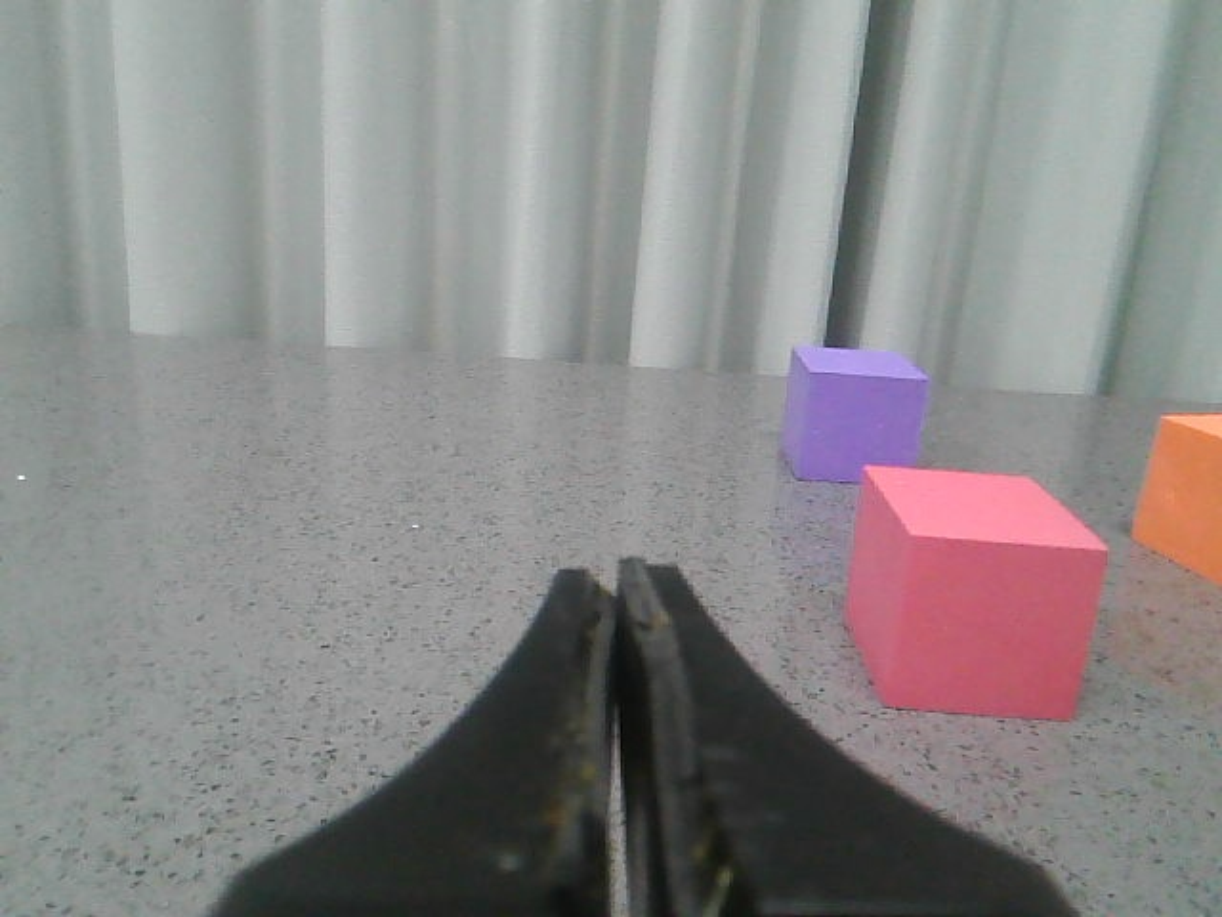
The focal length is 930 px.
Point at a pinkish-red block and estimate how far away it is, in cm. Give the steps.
Position in the image: (974, 572)
Edges: (851, 581), (1096, 605)
Apparent span = √((1096 − 851)² + (605 − 581)²) = 246 px
True span ≈ 7.9 cm
Distance from the camera = focal length × true span ÷ apparent span = 930 × 7.9 ÷ 246 = 29.9 cm
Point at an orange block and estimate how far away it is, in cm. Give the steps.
Position in the image: (1177, 524)
Edges: (1177, 415), (1177, 562)
Apparent span = 562 − 415 = 147 px
True span ≈ 6.6 cm
Distance from the camera = focal length × true span ÷ apparent span = 930 × 6.6 ÷ 147 = 41.8 cm
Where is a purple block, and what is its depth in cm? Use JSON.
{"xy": [854, 402], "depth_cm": 47.6}
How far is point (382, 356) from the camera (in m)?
0.68
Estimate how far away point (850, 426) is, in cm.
48.1
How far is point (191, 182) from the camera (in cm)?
68.4
